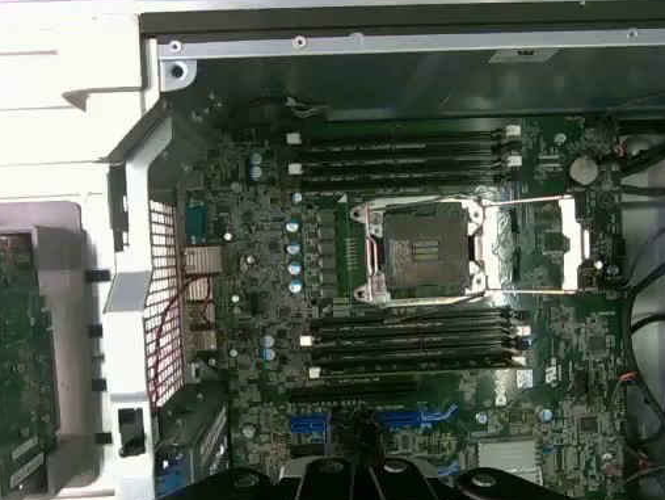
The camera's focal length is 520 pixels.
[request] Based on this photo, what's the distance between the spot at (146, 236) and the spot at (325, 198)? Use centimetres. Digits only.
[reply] 15.9
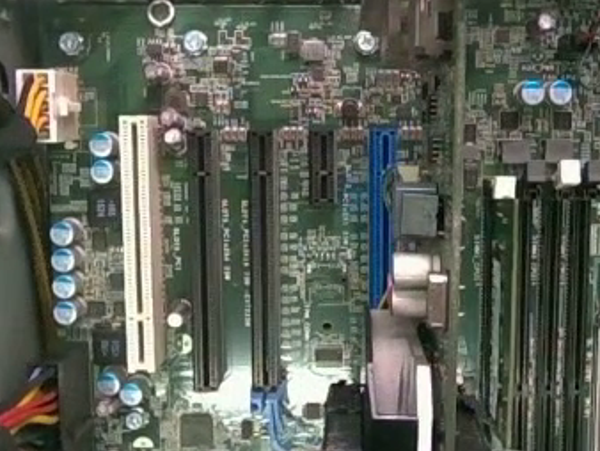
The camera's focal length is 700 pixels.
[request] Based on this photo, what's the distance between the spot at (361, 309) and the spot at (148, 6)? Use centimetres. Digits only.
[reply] 12.8
